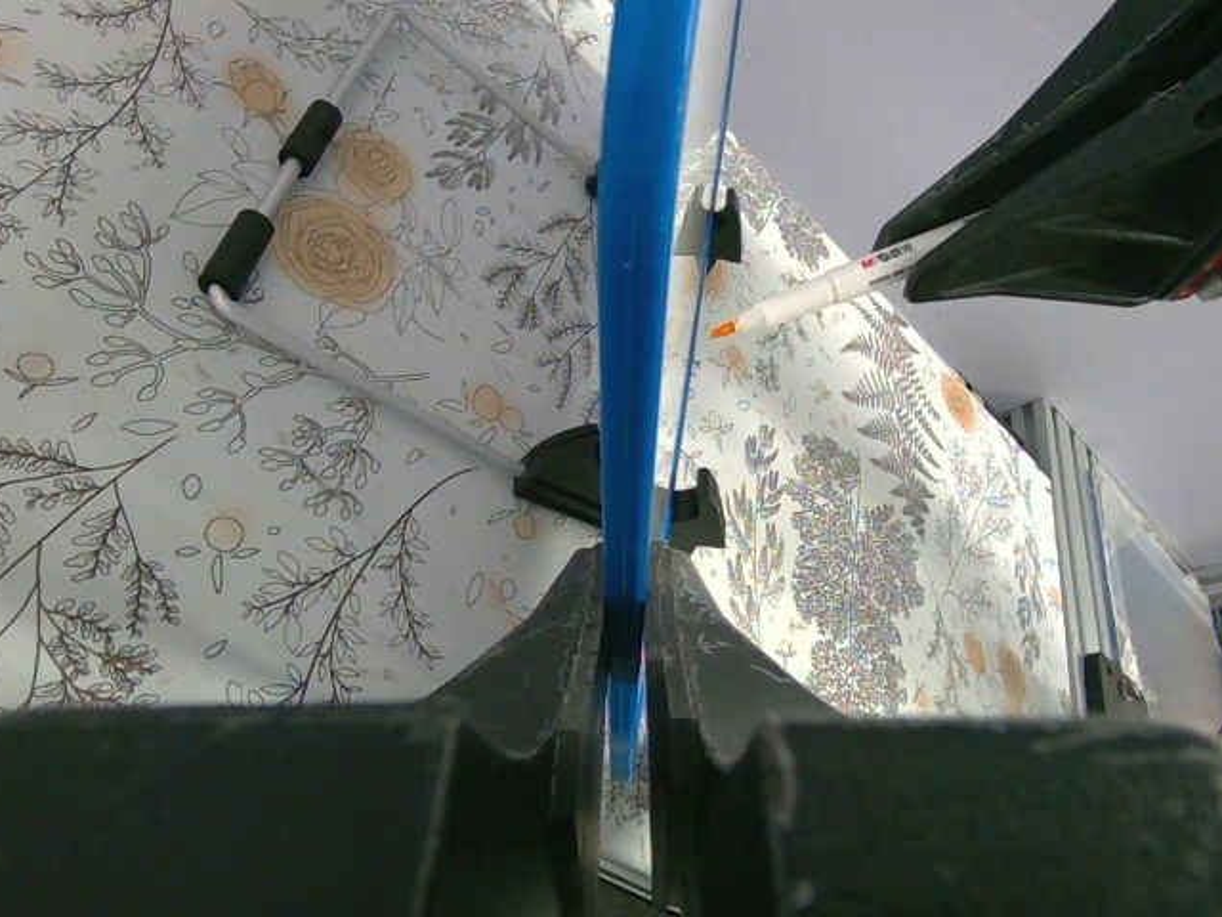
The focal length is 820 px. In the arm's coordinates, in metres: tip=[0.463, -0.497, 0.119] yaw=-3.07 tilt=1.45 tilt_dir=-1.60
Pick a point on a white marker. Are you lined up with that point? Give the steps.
White marker: pixel (888, 266)
Spot straight below the gripper: (394, 685)
Gap right in the picture ≈ 0.068 m
Gap up in the picture ≈ 0.101 m
Picture right, in the arm's axes = (cos(yaw), sin(yaw)) = (cos(-3.07), sin(-3.07)) = (-0.997, -0.072)
Picture up, in the arm's axes = (-sin(yaw), cos(yaw)) = (0.072, -0.997)
Move = gap right * picture right + gap up * picture up = 0.068 * (-0.997, -0.072) + 0.101 * (0.072, -0.997) = (-0.061, -0.106) m
Target = tip + move = (0.463, -0.497) + (-0.061, -0.106) = (0.402, -0.603) m
Length of the move = sqrt((-0.061)^2 + (-0.106)^2) = 0.122 m
Lined up (within 0.02 m)? 0.122 >= 0.02, so no
